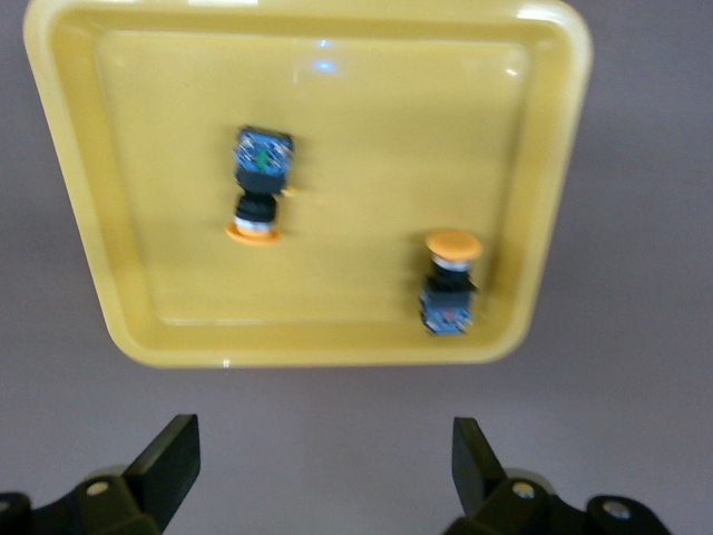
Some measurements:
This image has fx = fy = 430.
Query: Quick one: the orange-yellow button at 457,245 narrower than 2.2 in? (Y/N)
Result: Y
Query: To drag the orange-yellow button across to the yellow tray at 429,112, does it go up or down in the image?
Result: up
